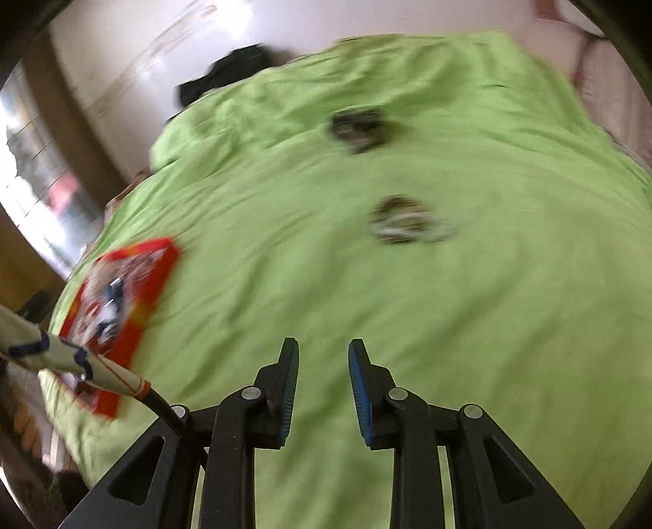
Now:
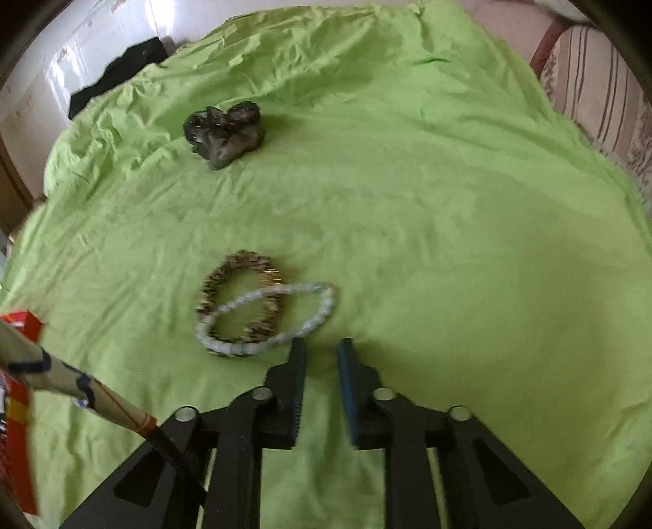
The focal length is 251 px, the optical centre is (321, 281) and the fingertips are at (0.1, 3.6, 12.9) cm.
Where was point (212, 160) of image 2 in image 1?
[354, 146]
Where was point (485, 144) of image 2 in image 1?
[536, 149]
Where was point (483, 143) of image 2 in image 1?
[534, 148]
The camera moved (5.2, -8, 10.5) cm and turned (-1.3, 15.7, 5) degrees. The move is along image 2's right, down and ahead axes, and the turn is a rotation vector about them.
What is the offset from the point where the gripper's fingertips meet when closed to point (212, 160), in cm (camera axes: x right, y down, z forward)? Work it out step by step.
Same point in image 1: (354, 146)
Lens distortion: too large to triangulate
Depth ~ 22.5 cm
Right of the camera ~ -11.6 cm
Down from the camera ~ -12.8 cm
Offset = (right, down, depth) - fingertips = (-11.6, -12.8, 22.5) - (0.1, 3.6, 12.9) = (-11.7, -16.4, 9.6) cm
Between the fingers? no
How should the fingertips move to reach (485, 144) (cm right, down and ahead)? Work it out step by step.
Same point in image 1: (536, 149)
Lens distortion: too large to triangulate
Depth ~ 19.2 cm
Right of the camera ~ 17.3 cm
Down from the camera ~ -14.4 cm
Offset = (right, down, depth) - fingertips = (17.3, -14.4, 19.2) - (0.1, 3.6, 12.9) = (17.2, -18.0, 6.3) cm
Between the fingers? no
